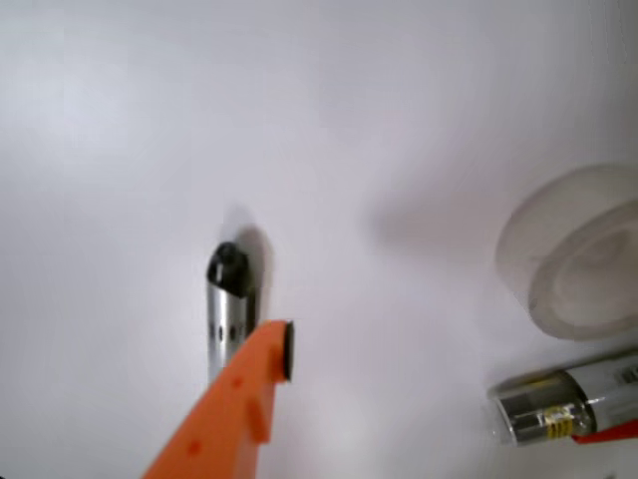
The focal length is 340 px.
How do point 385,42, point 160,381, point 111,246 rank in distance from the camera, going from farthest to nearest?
point 160,381, point 111,246, point 385,42

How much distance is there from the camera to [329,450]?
15.3cm

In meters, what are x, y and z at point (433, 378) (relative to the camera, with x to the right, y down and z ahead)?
(0.039, 0.051, 0.131)

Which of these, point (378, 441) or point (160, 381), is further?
point (378, 441)

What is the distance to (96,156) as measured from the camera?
8.0 centimetres

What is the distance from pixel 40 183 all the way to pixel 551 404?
171 mm

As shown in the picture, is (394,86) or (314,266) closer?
(394,86)

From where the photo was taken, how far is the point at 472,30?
0.07 metres

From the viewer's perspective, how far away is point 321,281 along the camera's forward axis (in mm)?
103

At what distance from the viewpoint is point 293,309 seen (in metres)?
0.11

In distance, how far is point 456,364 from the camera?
0.13m

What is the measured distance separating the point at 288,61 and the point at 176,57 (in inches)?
0.90

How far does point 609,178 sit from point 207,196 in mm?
102

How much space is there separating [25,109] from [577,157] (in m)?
0.13

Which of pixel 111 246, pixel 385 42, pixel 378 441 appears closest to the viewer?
pixel 385 42

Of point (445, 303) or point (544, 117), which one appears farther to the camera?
point (445, 303)

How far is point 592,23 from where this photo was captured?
2.76 inches

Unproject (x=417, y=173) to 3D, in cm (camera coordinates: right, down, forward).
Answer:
(2.2, -1.8, 8.6)

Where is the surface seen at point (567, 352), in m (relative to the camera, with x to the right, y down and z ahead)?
(0.088, 0.040, 0.126)

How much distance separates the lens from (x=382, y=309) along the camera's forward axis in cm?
11.0

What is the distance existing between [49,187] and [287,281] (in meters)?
0.06

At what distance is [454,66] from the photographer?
73 millimetres
